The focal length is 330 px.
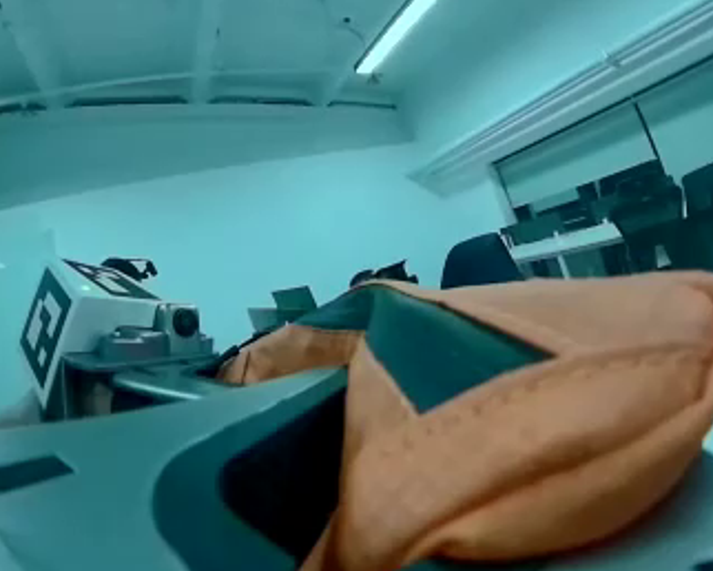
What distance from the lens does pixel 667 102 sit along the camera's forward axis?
200.6 cm

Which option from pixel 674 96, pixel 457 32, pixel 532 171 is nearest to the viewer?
pixel 674 96

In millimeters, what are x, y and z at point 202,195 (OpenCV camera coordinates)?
(-1475, -797, 2955)

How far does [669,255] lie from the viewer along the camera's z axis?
1830 millimetres

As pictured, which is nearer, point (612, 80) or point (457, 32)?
point (612, 80)

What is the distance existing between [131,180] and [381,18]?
2895 millimetres

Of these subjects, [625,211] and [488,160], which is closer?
[625,211]

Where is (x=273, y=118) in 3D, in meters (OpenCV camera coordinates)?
(-0.968, -1.844, 3.396)

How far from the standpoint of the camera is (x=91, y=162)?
251.6 centimetres

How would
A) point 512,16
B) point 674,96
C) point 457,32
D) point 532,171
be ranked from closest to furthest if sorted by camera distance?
point 674,96 → point 512,16 → point 457,32 → point 532,171

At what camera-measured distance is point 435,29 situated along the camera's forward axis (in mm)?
2842

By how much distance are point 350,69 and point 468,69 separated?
53.70 inches

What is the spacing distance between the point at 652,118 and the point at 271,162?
151.56 inches

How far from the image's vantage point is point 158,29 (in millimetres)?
2059

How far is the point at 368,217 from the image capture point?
3.735 m

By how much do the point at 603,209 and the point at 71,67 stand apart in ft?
17.228

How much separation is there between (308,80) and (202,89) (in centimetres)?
128.0

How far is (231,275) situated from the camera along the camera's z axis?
298.7cm

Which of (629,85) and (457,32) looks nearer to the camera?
(629,85)

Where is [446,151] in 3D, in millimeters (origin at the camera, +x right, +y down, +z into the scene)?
(1016, -1473, 3455)

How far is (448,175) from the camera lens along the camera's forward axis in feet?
13.806

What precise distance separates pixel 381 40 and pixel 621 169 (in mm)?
2645

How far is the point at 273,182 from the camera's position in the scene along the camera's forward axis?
10.789 feet
